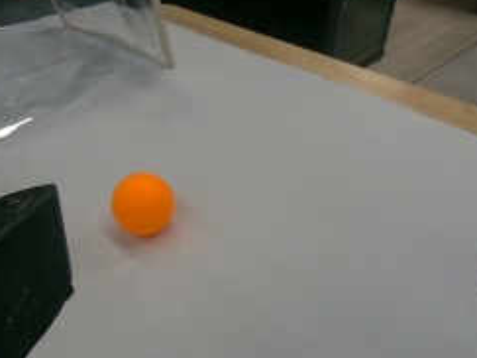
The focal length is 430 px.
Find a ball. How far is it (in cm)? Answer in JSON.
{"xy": [144, 203], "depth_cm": 26.1}
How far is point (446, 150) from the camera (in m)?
0.368
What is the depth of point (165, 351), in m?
0.220
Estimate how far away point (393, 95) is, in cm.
48.8
